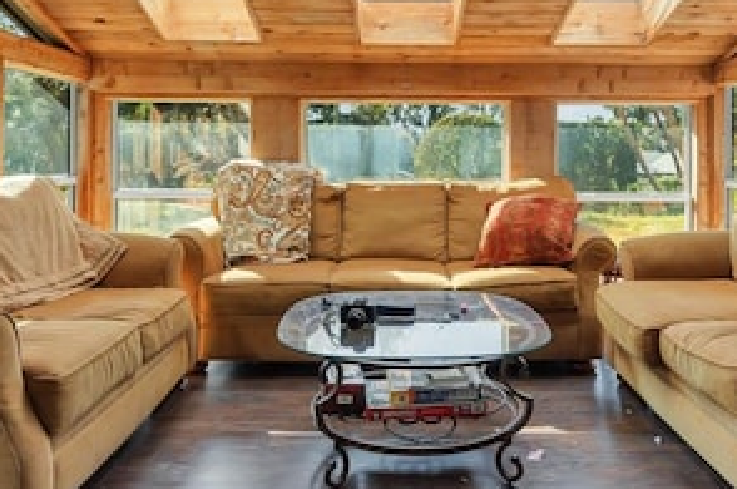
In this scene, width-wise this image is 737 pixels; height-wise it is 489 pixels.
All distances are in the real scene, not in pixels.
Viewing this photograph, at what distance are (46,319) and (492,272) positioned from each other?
6.57 ft

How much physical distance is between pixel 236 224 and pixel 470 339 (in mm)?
1978

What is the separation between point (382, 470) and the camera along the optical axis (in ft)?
8.70

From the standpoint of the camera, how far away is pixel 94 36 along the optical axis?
4.89 meters

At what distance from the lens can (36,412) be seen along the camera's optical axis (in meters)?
2.18

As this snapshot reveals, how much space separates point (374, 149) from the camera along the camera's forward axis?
5.29 m

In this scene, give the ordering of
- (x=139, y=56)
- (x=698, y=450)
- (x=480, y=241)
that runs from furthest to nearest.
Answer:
(x=139, y=56) > (x=480, y=241) > (x=698, y=450)

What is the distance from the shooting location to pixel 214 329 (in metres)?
3.75

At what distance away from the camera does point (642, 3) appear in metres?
4.70

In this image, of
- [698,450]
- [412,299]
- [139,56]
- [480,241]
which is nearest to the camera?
[698,450]

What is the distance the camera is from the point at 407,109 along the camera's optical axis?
5.24 m

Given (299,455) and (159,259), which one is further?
(159,259)

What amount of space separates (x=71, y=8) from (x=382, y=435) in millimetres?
3244

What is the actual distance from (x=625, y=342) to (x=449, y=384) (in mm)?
850

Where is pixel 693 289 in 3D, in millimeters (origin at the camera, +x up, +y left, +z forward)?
(-187, -1395, 3231)

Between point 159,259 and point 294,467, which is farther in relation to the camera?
point 159,259

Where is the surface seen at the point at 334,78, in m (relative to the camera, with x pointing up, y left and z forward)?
(1.13, 0.22, 5.09)

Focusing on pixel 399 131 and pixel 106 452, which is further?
pixel 399 131

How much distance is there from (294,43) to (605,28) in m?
2.02

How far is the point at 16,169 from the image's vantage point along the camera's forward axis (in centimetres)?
456

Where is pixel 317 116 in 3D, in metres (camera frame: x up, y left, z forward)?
(0.90, 0.35, 5.28)

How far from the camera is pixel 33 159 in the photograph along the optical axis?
477 centimetres

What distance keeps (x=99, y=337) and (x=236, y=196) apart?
73.7 inches
